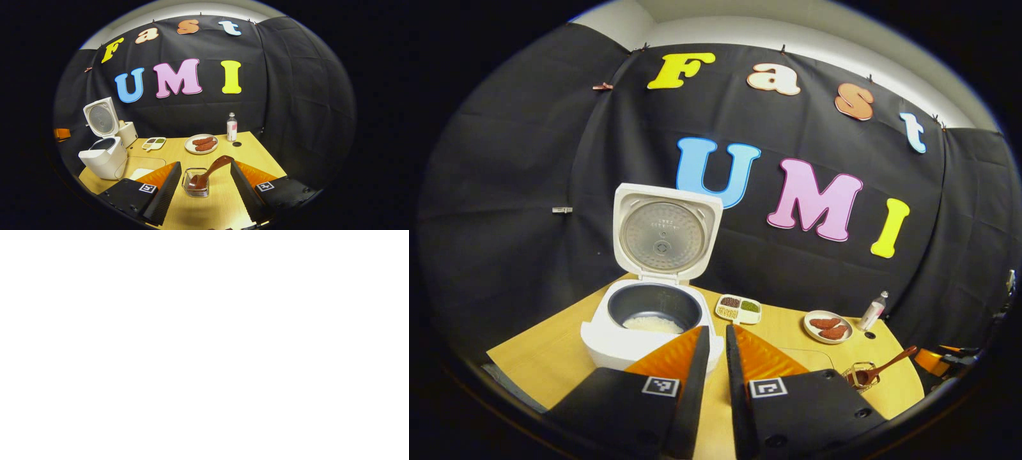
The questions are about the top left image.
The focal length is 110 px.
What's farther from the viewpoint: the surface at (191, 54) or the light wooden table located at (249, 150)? surface at (191, 54)
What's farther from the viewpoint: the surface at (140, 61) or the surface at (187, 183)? surface at (140, 61)
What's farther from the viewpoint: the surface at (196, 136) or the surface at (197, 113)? surface at (197, 113)
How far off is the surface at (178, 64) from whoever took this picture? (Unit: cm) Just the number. 66.8
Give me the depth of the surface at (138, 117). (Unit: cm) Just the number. 75.5
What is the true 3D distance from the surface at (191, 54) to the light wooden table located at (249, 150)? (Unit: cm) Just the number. 83.0
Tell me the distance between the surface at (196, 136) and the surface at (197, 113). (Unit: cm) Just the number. 21.2
